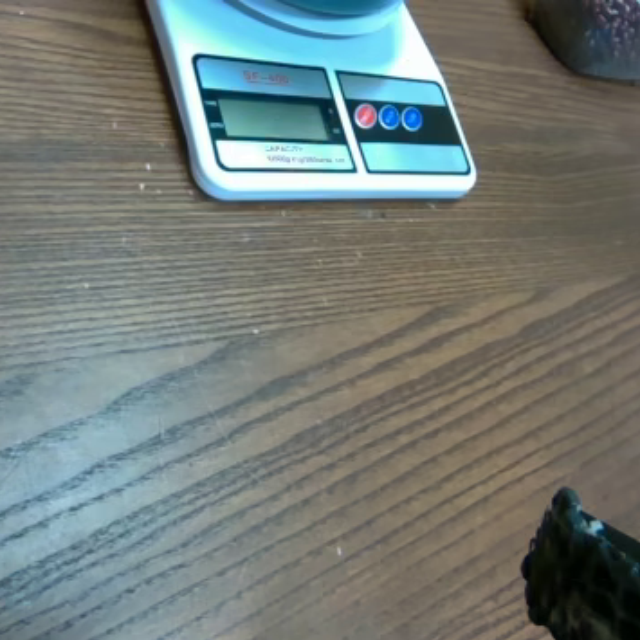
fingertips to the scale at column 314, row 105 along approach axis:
21.0 centimeters
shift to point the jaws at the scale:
2.2 centimeters to the right and 4.5 centimeters up
